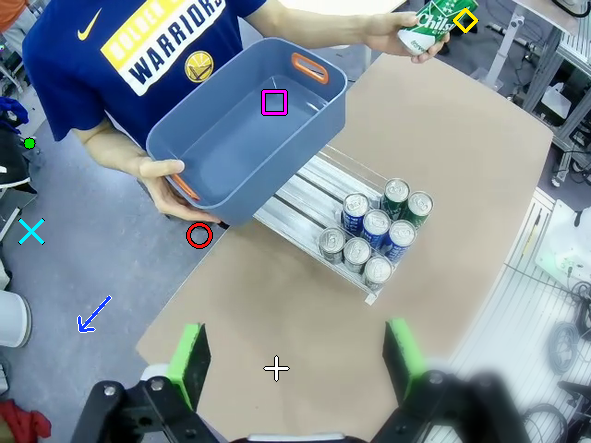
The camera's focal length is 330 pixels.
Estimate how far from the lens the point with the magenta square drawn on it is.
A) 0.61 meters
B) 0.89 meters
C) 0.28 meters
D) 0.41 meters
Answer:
A
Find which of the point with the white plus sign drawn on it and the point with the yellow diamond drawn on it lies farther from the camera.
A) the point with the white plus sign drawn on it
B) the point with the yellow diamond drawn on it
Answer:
B
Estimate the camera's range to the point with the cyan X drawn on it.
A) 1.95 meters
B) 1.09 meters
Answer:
A
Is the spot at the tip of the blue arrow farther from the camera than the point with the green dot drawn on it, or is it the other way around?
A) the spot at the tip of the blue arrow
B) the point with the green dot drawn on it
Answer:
B
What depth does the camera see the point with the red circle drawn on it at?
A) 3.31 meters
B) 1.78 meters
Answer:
B
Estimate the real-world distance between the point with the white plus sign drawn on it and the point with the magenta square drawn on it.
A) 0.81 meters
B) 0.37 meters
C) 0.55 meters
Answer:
C
